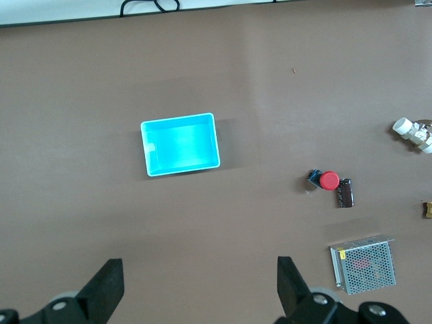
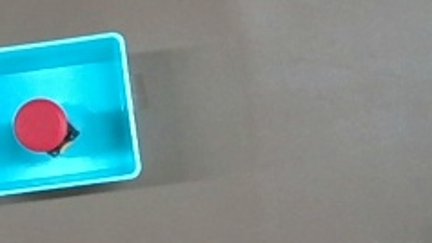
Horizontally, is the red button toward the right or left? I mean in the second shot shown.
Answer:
left
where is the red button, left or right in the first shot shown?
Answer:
right
